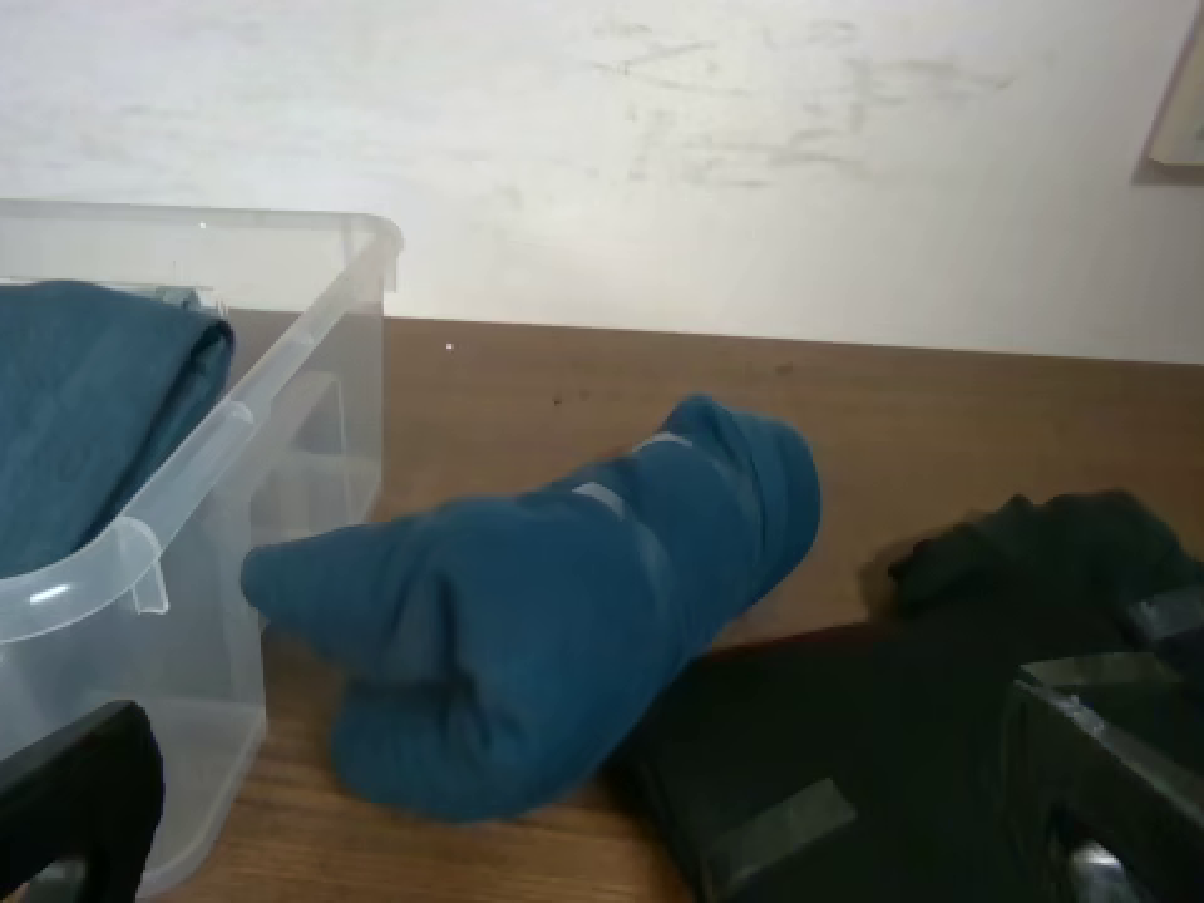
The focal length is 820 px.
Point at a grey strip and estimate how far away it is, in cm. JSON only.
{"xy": [1107, 668], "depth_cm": 26.3}
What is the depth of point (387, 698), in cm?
23.6
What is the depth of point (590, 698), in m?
0.216
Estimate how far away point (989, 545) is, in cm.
34.1
